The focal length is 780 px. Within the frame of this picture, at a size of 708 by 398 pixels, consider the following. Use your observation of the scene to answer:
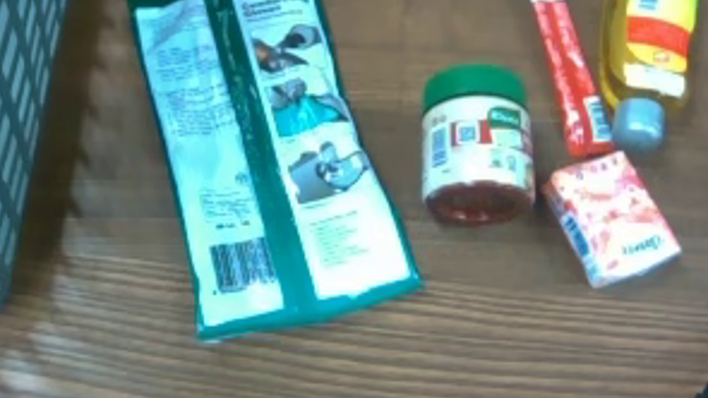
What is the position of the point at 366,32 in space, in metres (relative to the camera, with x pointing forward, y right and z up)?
(0.570, 0.008, 0.123)

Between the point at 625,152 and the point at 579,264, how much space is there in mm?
92

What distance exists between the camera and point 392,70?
22.00 inches

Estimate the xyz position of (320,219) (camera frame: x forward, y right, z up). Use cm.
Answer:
(48.9, -2.2, -1.2)

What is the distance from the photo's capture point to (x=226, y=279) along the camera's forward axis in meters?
0.47

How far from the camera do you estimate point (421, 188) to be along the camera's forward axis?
52.4 centimetres

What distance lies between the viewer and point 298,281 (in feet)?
1.55

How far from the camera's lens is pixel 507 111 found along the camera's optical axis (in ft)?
1.56

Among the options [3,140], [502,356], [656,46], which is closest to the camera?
[3,140]

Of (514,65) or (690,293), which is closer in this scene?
(690,293)

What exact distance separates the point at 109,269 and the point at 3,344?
7.5 cm

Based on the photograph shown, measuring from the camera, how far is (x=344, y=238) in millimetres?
486

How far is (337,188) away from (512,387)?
0.16 metres

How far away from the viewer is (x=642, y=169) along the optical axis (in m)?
0.55

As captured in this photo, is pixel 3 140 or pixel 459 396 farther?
pixel 459 396

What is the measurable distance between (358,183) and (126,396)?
19.1cm

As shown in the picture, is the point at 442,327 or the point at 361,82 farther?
the point at 361,82

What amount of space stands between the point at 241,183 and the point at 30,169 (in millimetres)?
129

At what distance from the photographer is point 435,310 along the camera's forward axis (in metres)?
0.49

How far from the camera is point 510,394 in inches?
18.80

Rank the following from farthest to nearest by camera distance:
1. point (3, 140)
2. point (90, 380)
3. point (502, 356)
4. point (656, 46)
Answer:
point (656, 46) → point (502, 356) → point (90, 380) → point (3, 140)

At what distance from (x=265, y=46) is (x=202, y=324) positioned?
196 millimetres

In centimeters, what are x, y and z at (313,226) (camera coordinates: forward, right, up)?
(48.7, -2.6, -1.7)
